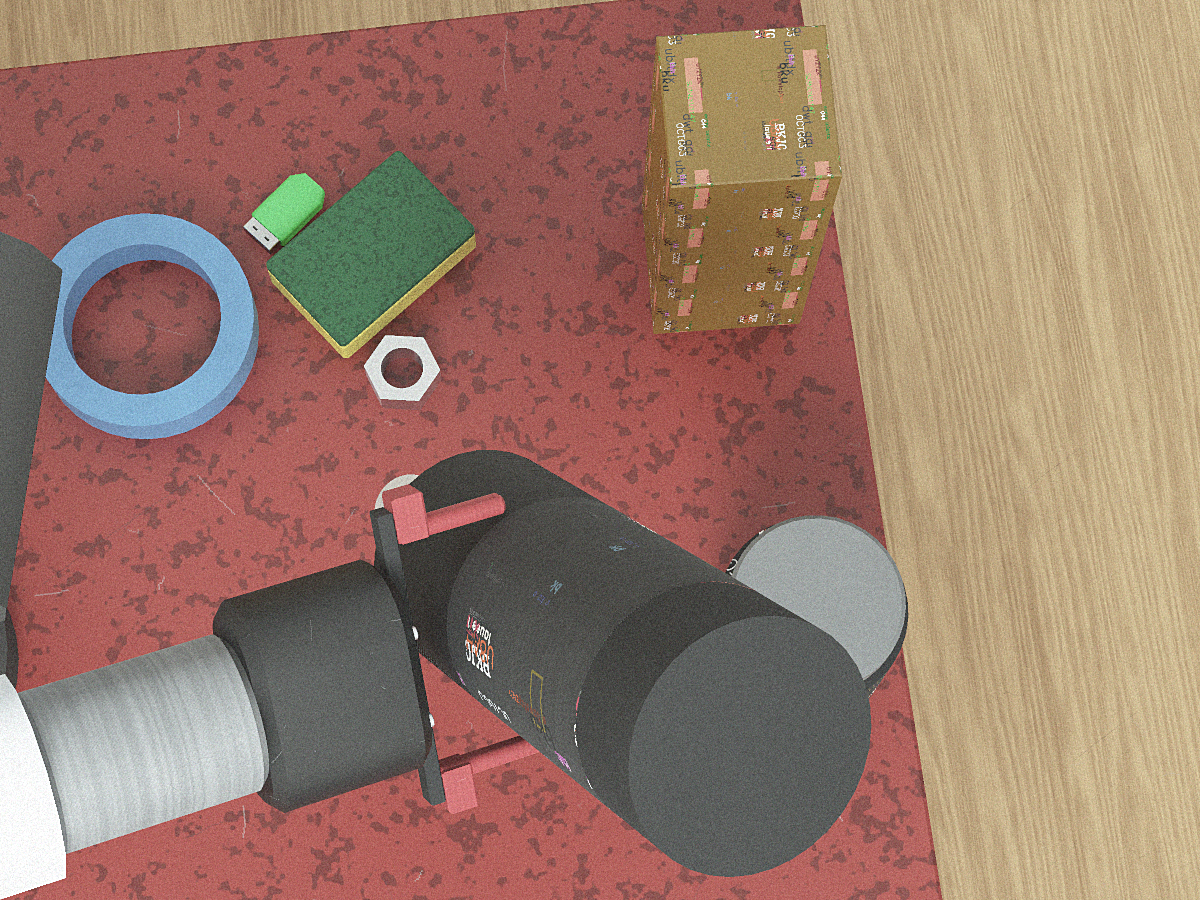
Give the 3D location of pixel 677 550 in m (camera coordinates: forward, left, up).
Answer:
(0.929, -0.027, -0.035)

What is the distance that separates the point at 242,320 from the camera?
1.29m

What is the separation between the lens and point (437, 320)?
1321 millimetres

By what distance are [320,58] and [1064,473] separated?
1.06 m

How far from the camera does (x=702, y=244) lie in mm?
1194

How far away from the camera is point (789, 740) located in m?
0.87

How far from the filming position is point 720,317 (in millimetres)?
1302

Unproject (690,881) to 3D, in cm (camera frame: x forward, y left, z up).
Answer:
(125.3, -4.2, -20.1)

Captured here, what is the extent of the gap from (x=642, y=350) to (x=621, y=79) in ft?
0.47

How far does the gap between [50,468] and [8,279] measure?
1.744 feet

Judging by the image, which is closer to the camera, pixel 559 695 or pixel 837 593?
pixel 559 695

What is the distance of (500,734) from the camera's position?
1269 mm

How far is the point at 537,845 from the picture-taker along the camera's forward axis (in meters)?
1.26

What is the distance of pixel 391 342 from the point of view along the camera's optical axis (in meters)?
1.30

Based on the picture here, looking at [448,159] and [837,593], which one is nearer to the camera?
[837,593]

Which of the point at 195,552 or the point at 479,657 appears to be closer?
the point at 479,657

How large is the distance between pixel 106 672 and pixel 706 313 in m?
0.45

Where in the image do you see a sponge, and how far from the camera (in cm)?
(372, 254), 130.1 cm
